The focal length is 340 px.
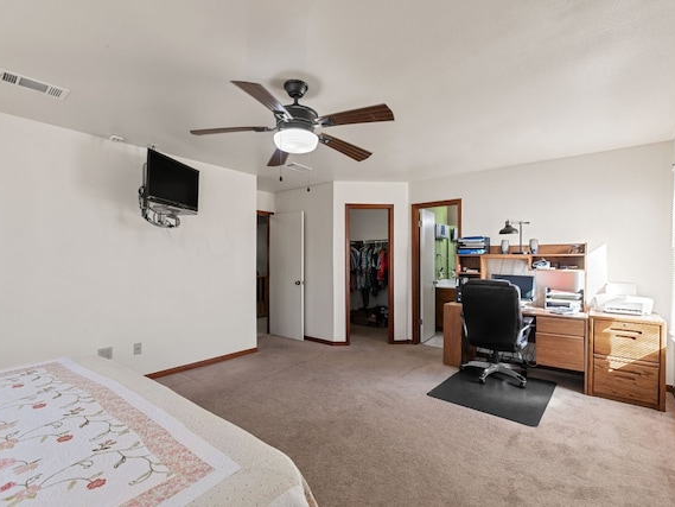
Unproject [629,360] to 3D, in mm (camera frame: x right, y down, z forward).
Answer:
(2492, 913, 2982)

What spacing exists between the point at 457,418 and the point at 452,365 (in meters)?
1.31

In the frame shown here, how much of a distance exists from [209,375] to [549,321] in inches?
138

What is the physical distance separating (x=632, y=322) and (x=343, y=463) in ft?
8.93

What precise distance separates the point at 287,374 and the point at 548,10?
3.51 metres

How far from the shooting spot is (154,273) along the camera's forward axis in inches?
139

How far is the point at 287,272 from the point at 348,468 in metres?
3.49

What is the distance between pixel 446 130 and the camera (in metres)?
3.00

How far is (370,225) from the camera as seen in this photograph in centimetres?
624

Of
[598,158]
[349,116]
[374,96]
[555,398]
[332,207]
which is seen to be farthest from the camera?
[332,207]

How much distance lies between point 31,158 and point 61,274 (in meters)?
0.98

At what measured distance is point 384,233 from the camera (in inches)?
241

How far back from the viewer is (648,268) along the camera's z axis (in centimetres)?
342

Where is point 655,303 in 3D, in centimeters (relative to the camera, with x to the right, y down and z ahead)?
(307, 48, 338)

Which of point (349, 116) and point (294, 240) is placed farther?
point (294, 240)

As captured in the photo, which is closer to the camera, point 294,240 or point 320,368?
point 320,368

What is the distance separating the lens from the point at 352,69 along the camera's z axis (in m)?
2.03

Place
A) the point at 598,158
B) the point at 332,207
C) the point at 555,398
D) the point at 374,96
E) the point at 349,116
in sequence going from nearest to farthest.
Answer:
the point at 349,116
the point at 374,96
the point at 555,398
the point at 598,158
the point at 332,207

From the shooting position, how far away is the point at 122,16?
157 cm

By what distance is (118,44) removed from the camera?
1762mm

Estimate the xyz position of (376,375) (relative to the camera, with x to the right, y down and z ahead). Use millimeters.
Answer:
(412, 1303, 3632)

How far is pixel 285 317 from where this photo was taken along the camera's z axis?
532 centimetres

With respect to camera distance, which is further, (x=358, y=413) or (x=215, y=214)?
(x=215, y=214)
